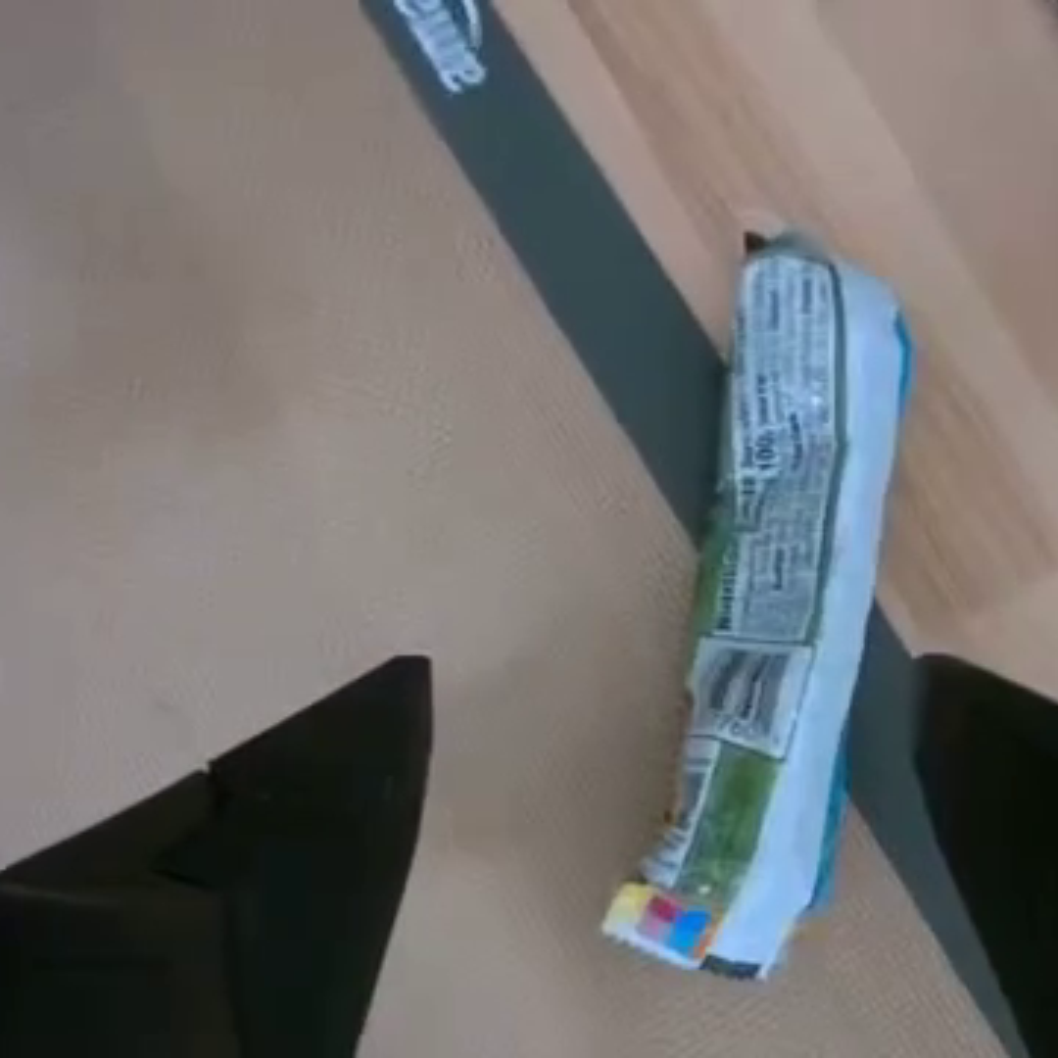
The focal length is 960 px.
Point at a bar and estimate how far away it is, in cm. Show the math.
Position in the image: (783, 621)
Opposite edges: (703, 968), (849, 266)
Span in the image = √((849 − 703)² + (968 − 266)²) = 717 px
Physical span ≈ 12.6 cm
Distance = focal length × physical span ÷ span in the image = 960 × 12.6 ÷ 717 = 16.9 cm
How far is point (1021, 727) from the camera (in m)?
0.084
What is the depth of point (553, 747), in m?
0.183
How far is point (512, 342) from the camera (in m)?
0.195
